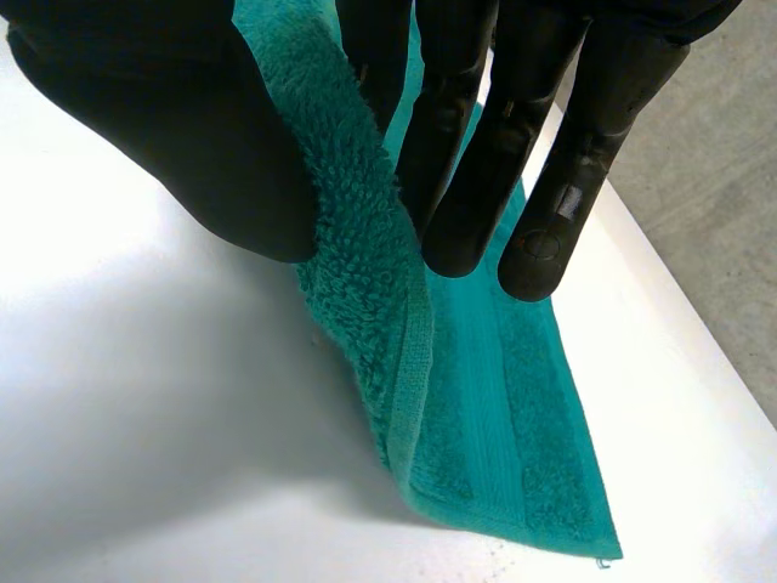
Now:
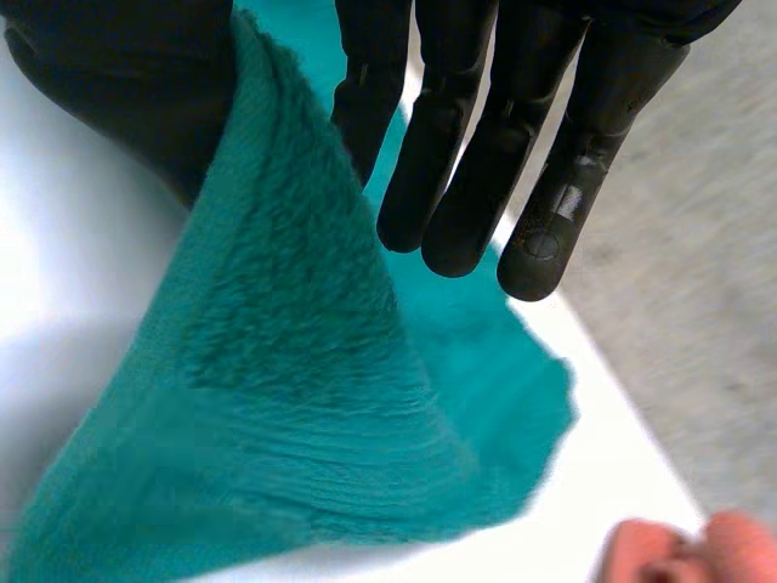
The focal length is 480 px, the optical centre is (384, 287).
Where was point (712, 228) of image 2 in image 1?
out of view
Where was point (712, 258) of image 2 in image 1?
out of view
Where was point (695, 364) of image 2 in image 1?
out of view
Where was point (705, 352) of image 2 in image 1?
out of view
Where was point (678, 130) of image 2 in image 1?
out of view
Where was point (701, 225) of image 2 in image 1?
out of view
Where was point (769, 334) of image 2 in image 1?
out of view
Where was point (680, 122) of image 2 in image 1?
out of view
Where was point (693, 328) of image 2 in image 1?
out of view
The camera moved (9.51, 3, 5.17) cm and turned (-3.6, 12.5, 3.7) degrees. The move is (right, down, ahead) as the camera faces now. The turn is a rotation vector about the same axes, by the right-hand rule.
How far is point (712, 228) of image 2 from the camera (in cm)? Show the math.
Match in image 1: out of view, so can't triangulate
Depth by eye ≈ 52.7 cm
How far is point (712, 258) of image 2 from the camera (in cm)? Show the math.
Match in image 1: out of view, so can't triangulate
Depth by eye ≈ 52.9 cm
